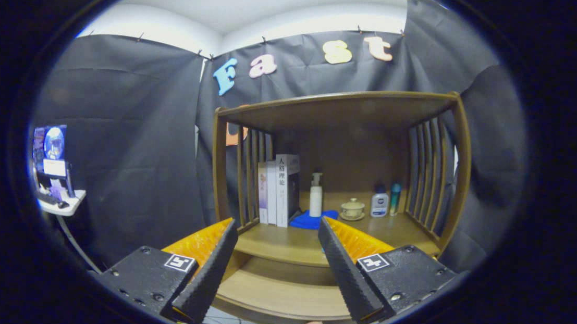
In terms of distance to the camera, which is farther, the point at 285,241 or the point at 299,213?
the point at 299,213

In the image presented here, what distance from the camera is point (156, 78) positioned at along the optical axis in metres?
0.726

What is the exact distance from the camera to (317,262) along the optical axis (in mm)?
296

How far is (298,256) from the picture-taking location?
325 mm

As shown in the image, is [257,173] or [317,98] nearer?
[317,98]

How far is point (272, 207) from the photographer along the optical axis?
1.708 ft

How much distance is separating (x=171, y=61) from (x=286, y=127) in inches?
45.66

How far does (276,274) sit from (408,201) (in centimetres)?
53.3

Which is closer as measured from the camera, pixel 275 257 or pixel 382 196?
pixel 275 257

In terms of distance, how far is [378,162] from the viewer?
55.1 centimetres

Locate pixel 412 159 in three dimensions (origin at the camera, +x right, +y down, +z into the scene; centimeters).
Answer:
(45.7, -0.3, 49.4)

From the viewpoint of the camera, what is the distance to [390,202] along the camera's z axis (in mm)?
514

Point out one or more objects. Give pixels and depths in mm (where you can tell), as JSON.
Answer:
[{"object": "small lidded cup", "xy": [352, 208], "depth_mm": 512}, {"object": "white pump bottle", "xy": [315, 196], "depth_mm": 566}, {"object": "brown wooden cabinet", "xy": [458, 173]}, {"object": "blue cloth", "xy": [307, 221], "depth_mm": 517}]

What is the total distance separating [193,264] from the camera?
0.064 metres

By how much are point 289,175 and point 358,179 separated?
0.861ft

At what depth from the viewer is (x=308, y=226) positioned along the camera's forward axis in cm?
48.5

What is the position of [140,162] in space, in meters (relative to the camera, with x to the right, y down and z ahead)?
(-0.886, 0.021, 0.715)

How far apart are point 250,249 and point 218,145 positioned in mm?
309
